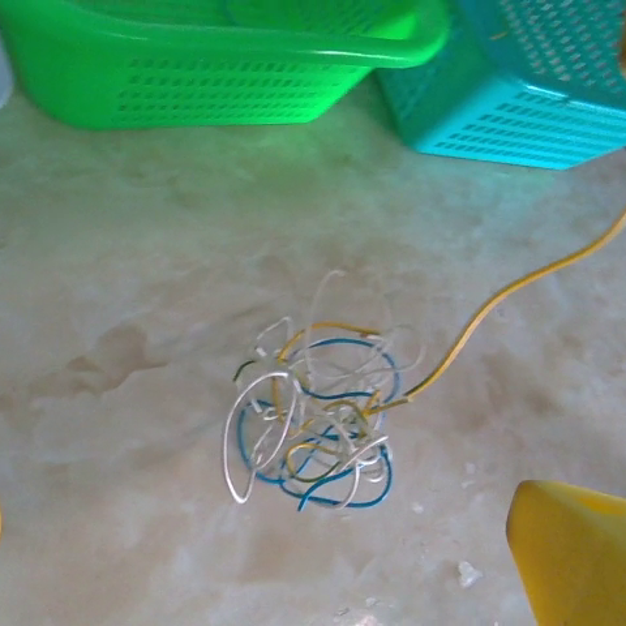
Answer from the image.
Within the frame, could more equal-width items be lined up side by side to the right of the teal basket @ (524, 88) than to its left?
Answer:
no
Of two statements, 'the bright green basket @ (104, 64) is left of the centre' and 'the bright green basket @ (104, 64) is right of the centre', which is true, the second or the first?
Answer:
the first
